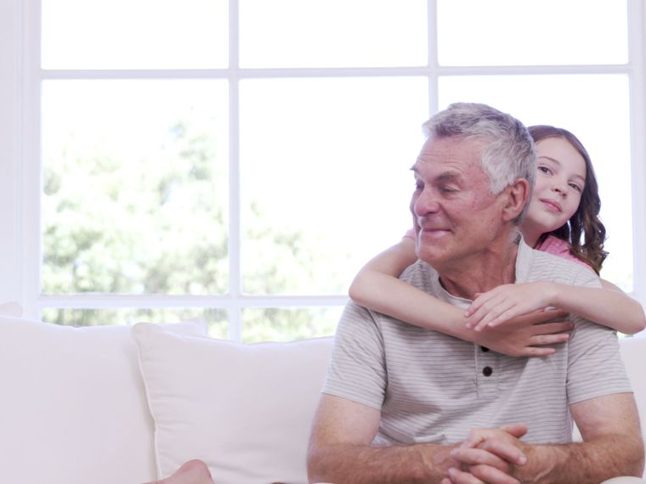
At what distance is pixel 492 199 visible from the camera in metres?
1.96

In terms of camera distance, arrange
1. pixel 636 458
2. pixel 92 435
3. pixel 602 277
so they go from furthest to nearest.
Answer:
pixel 602 277 > pixel 92 435 > pixel 636 458

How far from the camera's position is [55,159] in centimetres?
333

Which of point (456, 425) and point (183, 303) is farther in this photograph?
point (183, 303)

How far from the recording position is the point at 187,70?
10.8 ft

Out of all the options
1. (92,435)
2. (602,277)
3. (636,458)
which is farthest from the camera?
(602,277)

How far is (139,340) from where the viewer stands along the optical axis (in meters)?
2.42

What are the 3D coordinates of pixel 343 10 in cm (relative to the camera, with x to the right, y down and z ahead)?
(7, -76, 333)

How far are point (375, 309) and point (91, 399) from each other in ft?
2.49

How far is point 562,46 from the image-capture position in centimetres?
327

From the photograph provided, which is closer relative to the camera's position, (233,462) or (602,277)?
(233,462)

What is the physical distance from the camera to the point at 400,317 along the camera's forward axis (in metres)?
1.93

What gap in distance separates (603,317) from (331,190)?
1.51 meters

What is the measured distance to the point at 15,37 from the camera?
3.30 meters

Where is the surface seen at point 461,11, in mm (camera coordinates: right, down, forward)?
(447, -748, 3282)

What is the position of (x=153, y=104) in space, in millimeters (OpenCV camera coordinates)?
(-551, -446, 3333)

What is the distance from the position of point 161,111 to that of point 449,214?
1627 mm

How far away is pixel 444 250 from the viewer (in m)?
1.95

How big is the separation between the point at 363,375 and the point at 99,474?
28.0 inches

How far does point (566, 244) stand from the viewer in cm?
253

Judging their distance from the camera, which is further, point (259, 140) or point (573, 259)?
point (259, 140)

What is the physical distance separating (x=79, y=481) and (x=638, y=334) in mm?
1831

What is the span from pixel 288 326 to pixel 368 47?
3.09ft
